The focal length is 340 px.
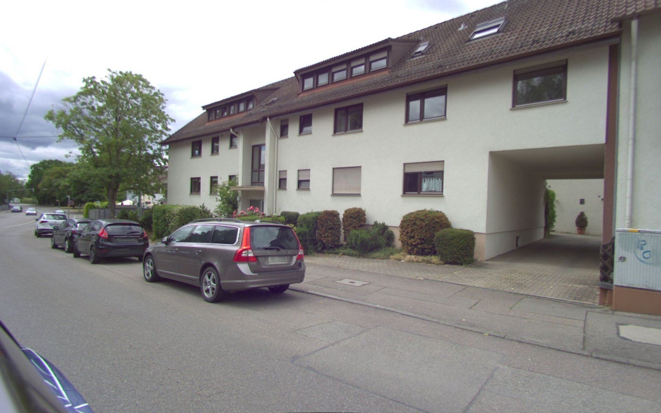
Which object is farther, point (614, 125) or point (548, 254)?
point (548, 254)

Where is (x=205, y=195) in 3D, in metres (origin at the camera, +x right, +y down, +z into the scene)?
(-8.65, -0.68, 24.76)

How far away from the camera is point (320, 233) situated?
46.5ft

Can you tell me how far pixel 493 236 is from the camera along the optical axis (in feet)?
39.7

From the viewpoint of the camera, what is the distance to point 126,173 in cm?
2636

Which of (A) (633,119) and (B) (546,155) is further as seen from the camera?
(B) (546,155)

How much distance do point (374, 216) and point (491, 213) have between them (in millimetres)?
4492

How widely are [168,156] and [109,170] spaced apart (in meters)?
4.84

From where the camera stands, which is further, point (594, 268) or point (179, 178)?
point (179, 178)

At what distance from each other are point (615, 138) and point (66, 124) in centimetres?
3048

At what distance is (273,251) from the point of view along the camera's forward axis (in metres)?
6.42

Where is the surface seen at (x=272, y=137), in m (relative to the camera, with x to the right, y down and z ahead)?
(-2.87, -3.56, 18.56)

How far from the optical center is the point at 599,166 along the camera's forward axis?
14.1 meters

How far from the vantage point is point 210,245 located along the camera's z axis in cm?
655

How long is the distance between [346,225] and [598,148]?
860cm

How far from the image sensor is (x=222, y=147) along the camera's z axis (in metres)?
23.5

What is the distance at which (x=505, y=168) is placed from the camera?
42.4ft

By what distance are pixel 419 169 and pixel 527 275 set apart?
5.39 meters

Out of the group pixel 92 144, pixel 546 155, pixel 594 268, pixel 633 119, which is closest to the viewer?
pixel 633 119

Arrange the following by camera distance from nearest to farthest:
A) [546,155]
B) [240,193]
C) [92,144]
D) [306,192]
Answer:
[546,155]
[306,192]
[240,193]
[92,144]

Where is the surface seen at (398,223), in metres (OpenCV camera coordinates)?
(2.90, 0.71, 13.65)

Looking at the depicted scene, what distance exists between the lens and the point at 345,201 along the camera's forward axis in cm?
1546

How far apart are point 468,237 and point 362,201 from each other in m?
5.27
